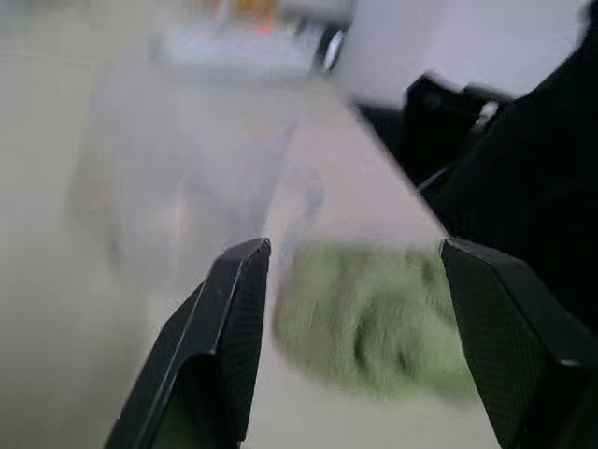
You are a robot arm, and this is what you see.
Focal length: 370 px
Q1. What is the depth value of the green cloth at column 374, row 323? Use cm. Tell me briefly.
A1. Its depth is about 20 centimetres.

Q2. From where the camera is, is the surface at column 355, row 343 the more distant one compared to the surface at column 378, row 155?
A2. No

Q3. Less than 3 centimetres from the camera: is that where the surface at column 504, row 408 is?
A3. No

